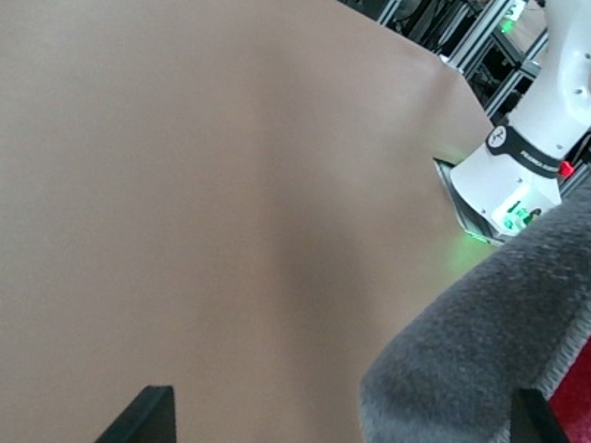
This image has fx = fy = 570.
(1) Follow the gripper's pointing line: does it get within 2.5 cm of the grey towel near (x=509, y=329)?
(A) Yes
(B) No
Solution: (B)
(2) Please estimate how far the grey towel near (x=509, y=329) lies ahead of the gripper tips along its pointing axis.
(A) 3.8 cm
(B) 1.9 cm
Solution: (B)
